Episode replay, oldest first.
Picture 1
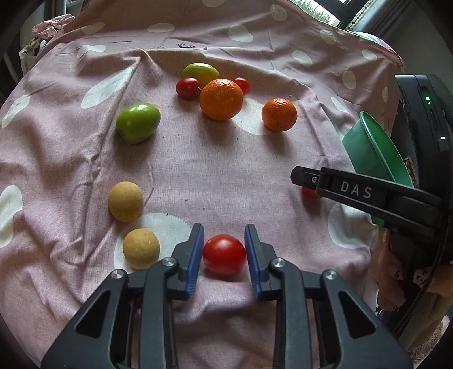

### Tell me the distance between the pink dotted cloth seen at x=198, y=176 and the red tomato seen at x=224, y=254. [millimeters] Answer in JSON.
{"result_mm": 71}

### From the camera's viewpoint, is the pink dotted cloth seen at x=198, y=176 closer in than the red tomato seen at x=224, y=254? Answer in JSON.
{"result": false}

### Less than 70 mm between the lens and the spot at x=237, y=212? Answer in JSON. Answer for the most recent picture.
{"result": false}

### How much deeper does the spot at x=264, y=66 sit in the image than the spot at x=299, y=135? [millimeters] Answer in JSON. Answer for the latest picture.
{"result_mm": 82}

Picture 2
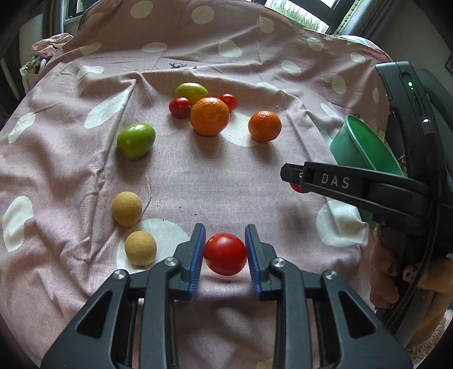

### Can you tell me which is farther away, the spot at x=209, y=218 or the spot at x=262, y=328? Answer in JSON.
{"result": "spot at x=209, y=218"}

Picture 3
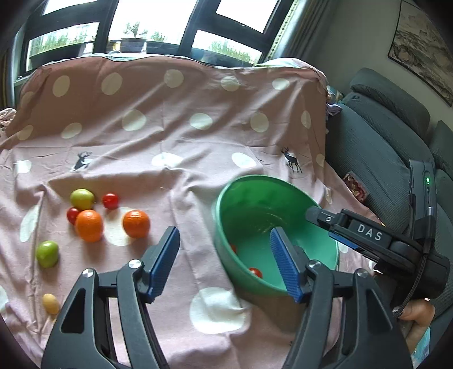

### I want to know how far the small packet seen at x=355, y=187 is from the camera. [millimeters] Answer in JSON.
{"result_mm": 523}

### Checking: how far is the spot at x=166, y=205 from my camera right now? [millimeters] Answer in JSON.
{"result_mm": 272}

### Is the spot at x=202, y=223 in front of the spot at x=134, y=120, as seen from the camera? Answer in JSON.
{"result": true}

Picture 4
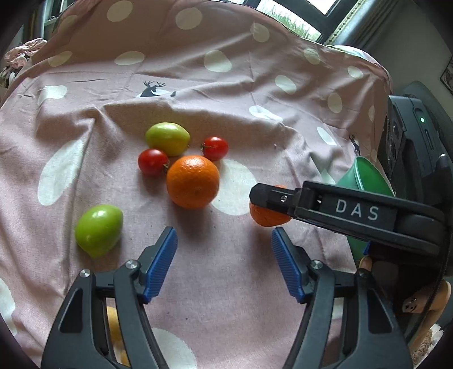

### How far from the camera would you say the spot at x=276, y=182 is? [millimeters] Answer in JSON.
{"result_mm": 214}

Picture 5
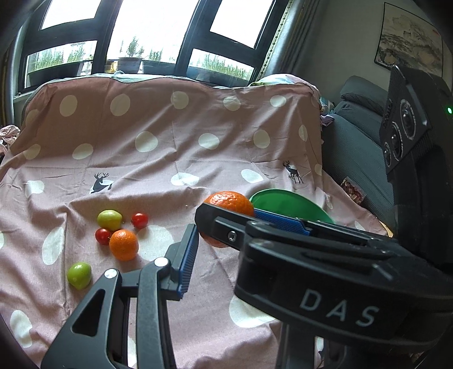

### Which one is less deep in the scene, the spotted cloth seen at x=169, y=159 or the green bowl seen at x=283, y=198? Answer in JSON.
{"result": "green bowl"}

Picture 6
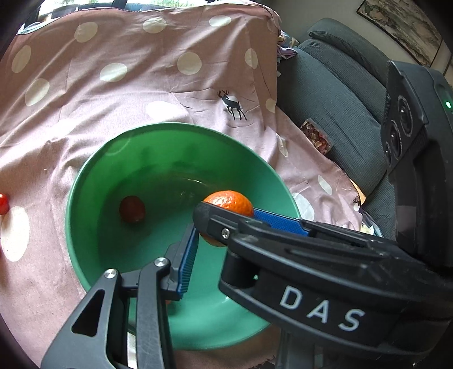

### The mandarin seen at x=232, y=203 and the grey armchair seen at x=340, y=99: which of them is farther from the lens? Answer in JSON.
{"result": "grey armchair"}

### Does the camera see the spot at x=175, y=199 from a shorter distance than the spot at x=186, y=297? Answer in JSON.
{"result": false}

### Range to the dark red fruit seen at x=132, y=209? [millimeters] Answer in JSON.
{"result_mm": 155}

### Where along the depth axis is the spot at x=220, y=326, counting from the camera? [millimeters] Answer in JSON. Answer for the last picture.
{"result_mm": 103}

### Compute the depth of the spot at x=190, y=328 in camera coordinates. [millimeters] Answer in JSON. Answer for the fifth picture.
{"result_mm": 164}

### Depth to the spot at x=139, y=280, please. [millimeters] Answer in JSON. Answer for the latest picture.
{"result_mm": 63}

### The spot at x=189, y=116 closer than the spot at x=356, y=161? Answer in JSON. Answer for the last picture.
{"result": true}

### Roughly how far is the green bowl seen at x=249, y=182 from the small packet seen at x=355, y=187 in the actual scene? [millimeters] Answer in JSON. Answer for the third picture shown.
{"result_mm": 503}

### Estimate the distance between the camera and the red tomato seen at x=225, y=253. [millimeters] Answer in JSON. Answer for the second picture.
{"result_mm": 104}

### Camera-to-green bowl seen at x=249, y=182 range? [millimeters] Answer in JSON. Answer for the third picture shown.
{"result_mm": 289}

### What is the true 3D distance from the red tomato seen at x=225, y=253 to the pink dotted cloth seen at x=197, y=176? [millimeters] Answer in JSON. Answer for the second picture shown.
{"result_mm": 90}

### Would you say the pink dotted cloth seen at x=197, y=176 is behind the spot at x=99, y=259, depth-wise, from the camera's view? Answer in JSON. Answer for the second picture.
{"result": true}

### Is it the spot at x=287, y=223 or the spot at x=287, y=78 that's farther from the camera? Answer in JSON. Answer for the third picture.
{"result": "spot at x=287, y=78"}

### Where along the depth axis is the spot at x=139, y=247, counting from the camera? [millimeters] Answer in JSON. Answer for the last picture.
{"result_mm": 152}

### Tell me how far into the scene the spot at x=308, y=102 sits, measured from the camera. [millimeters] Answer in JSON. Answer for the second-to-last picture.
{"result_mm": 623}

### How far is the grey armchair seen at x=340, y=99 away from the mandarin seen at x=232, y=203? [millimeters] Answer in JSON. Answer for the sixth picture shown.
{"result_mm": 673}

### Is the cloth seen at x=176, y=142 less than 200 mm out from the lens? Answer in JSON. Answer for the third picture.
{"result": false}

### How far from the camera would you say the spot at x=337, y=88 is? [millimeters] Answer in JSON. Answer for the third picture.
{"result_mm": 921}

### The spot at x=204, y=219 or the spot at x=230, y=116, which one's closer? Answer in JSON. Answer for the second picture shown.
{"result": "spot at x=204, y=219"}

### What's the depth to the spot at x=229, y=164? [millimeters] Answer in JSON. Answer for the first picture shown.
{"result_mm": 162}

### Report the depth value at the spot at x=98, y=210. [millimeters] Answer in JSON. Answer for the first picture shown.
{"result_mm": 91}

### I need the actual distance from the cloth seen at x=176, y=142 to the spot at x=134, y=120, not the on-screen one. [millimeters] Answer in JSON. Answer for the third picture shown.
{"result_mm": 134}

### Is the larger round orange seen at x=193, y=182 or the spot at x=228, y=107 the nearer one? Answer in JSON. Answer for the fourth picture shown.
{"result": "larger round orange seen at x=193, y=182"}

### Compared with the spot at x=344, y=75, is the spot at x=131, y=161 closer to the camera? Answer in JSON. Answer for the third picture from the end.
{"result": true}

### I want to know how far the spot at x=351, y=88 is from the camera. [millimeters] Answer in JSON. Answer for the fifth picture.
{"result_mm": 753}

